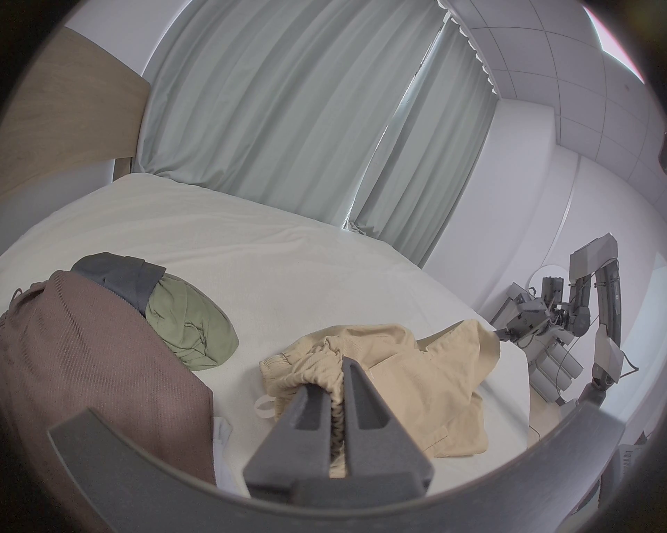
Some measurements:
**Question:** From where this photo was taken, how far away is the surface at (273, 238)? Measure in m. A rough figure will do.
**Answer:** 0.59 m.

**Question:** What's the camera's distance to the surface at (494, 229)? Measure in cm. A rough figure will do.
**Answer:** 155 cm.

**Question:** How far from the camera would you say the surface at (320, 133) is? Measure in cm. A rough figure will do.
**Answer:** 94 cm.

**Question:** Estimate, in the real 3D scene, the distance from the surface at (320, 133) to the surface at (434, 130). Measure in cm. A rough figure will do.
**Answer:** 104 cm.

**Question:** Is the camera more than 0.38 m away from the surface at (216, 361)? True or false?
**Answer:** False.

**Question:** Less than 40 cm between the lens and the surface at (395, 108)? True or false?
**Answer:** False.

